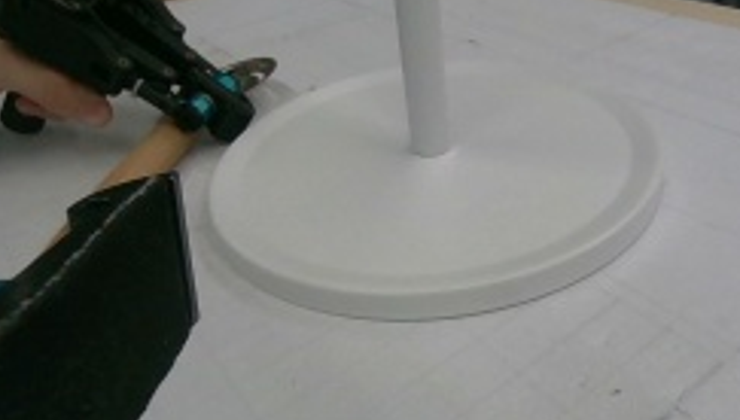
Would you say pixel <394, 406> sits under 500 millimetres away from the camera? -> Yep.
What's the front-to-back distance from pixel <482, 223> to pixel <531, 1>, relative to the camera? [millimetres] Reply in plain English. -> Pixel <531, 1> sits 258 millimetres further back.
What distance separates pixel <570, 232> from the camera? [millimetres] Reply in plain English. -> Looks like 236 millimetres.
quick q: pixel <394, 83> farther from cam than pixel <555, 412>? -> Yep.
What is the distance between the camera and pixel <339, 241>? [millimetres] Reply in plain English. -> 255 millimetres from the camera.
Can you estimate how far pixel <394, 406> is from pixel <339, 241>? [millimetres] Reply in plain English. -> They're about 75 millimetres apart.
